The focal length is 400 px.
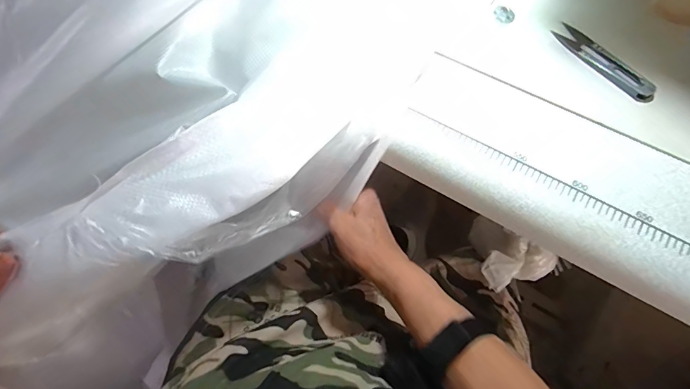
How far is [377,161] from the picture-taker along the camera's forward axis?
0.355 meters

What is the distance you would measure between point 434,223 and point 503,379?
570 mm

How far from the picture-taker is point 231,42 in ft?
1.176

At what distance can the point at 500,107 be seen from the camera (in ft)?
1.138

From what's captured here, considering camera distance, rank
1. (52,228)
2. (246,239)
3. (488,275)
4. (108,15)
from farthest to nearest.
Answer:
(488,275), (108,15), (246,239), (52,228)

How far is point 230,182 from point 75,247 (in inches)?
4.00

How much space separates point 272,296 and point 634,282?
345 millimetres

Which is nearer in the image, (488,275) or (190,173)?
(190,173)

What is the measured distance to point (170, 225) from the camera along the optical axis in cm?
27.0

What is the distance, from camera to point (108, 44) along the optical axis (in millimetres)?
333

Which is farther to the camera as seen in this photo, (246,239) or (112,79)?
(112,79)

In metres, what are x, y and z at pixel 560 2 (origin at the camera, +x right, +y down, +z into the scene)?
(0.209, -0.186, 0.391)

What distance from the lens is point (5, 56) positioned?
359mm

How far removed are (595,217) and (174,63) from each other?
1.207 ft

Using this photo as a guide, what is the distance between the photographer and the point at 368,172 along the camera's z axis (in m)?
0.361

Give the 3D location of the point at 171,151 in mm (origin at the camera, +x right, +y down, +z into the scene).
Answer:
(-116, -29, 269)

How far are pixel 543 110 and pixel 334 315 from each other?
0.291 meters

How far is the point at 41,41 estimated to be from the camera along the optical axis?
34.8cm

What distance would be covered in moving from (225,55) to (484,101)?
0.233 meters

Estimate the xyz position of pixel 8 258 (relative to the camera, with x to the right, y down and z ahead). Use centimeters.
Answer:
(-19.8, 3.7, 23.6)

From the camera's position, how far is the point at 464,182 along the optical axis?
334 millimetres

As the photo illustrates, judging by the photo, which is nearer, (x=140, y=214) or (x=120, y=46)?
(x=140, y=214)

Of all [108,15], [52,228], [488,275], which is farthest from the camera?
[488,275]
